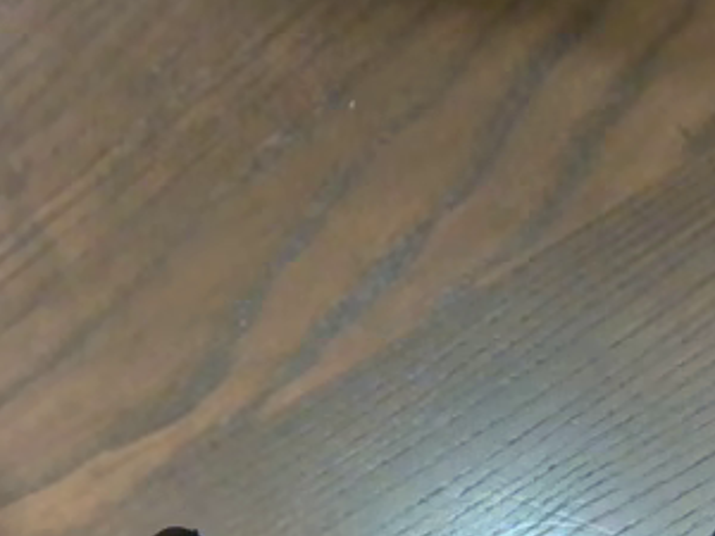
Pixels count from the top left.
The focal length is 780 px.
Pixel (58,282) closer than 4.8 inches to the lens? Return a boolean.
false
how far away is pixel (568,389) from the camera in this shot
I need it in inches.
Close to 8.0 inches.
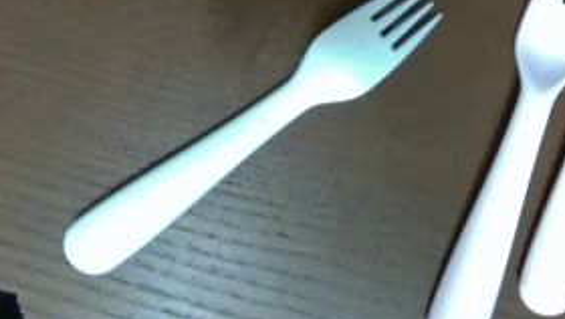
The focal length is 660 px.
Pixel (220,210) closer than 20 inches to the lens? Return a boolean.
true
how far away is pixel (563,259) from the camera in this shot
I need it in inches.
Close to 9.6 inches.
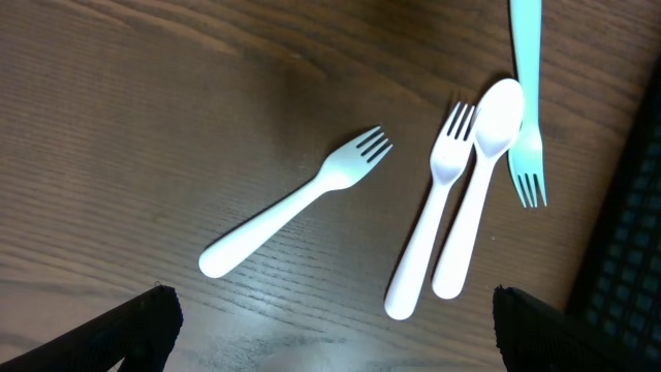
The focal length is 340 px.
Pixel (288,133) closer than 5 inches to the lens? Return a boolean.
false
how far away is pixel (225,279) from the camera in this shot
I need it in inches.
Close to 9.5 inches.
